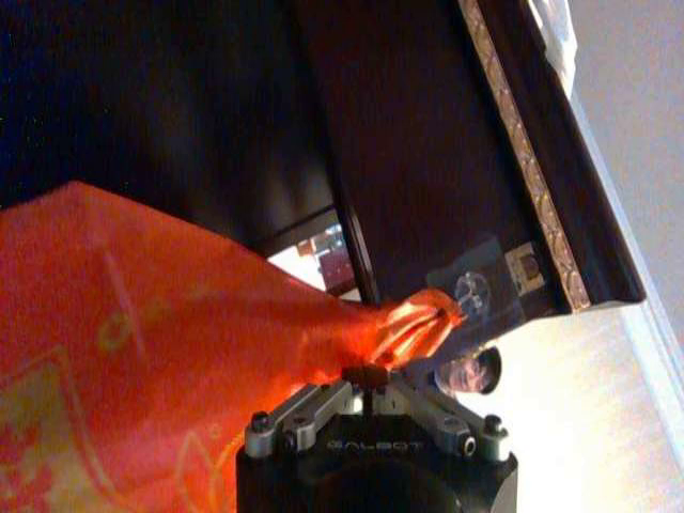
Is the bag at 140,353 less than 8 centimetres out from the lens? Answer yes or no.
No.
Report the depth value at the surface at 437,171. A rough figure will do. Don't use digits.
Twenty-eight centimetres.
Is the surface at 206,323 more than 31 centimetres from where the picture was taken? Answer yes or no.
No.
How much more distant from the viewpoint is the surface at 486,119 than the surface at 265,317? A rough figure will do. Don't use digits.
Eight centimetres.
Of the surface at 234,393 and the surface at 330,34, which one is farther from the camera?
The surface at 330,34.
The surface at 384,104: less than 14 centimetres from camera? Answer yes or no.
No.
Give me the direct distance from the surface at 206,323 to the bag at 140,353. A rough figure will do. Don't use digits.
Four centimetres.
